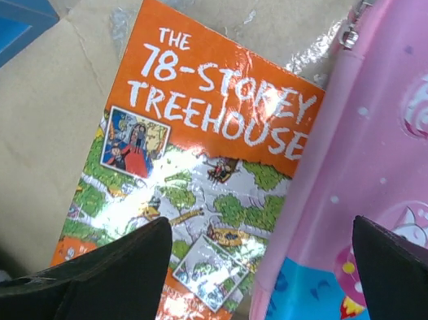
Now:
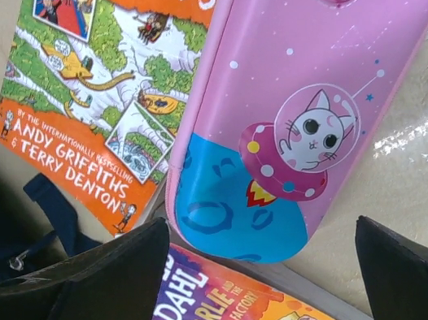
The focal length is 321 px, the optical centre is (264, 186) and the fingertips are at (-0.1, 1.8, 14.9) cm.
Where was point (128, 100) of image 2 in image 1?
[197, 234]
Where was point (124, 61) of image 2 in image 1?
[193, 200]
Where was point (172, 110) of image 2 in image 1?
[242, 242]
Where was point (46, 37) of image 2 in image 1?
[113, 181]
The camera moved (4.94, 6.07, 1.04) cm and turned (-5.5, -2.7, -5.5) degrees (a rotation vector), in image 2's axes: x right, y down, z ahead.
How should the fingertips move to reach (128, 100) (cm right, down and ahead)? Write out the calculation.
Same point in image 1: (197, 234)
Lens distortion: small
Corrected for the turn = (197, 234) rotated by (5.5, 2.7, 5.5) degrees = (210, 197)
Shift in y = 197 - 100 = 97 px
Pixels from centre = 197 - 186 = 11 px
Depth = (focal length * move down - pixels from centre * move ahead) / shift = (321 * 6.07 - 11 * 1.04) / 97 = (1948.47 - 11.44) / 97 = 1937.03 / 97 = 20.0 cm
Right of the camera = (x - centre x) * depth / focal length = (128 - 264) * 20.0 / 321 = -8.5 cm
Down from the camera = (y - centre y) * depth / focal length = (100 - 186) * 20.0 / 321 = -5.4 cm
Offset = (right, down, depth) - fingertips = (-8.5, -5.4, 20.0) - (-0.1, 1.8, 14.9) = (-8.4, -7.2, 5.1) cm
Is that point where the fingertips would close? no
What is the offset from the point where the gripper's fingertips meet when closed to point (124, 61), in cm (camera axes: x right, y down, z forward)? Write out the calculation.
Same point in image 1: (193, 200)
Lens distortion: small
Corrected for the turn = (193, 200) rotated by (5.5, 2.7, 5.5) degrees = (209, 163)
Shift in y = 163 - 61 = 102 px
Pixels from centre = 163 - 186 = -23 px
Depth = (focal length * move down - pixels from centre * move ahead) / shift = (321 * 6.07 - (-23) * 1.04) / 102 = (1948.47 - (-23.92)) / 102 = 1972.39 / 102 = 19.3 cm
Right of the camera = (x - centre x) * depth / focal length = (124 - 264) * 19.3 / 321 = -8.4 cm
Down from the camera = (y - centre y) * depth / focal length = (61 - 186) * 19.3 / 321 = -7.5 cm
Offset = (right, down, depth) - fingertips = (-8.4, -7.5, 19.3) - (-0.1, 1.8, 14.9) = (-8.3, -9.3, 4.4) cm
Is that point where the fingertips would close? no
